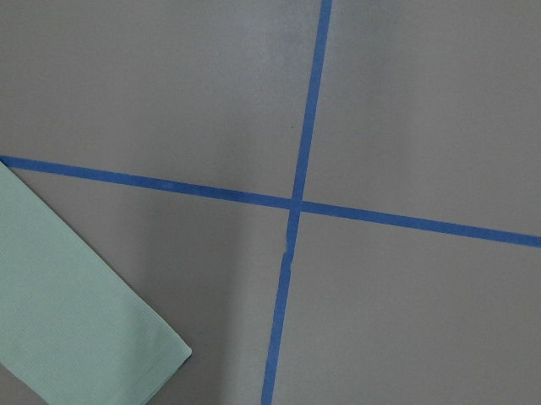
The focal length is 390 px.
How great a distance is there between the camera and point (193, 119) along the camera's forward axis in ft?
1.20

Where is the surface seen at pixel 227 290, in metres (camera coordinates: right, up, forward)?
(-0.040, -0.082, 0.358)

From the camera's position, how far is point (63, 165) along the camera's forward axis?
36.5cm

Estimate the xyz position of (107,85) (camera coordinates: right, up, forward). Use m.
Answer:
(-0.154, 0.109, 0.369)

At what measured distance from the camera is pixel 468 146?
0.36 metres

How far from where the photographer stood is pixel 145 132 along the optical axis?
0.37m

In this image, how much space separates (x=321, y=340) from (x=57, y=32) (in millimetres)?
381

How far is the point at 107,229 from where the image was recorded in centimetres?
36.2

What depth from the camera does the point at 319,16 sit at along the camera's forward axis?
370 mm

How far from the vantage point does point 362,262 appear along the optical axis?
1.175ft

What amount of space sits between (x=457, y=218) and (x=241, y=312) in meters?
0.22

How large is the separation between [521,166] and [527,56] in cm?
10.6

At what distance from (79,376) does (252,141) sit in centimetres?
26.7

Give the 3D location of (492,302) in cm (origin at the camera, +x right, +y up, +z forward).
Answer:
(20.1, -9.2, 35.5)

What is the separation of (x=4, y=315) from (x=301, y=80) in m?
0.35

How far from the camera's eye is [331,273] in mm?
358

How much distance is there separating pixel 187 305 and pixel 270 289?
3.03 inches

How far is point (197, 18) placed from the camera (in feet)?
1.22
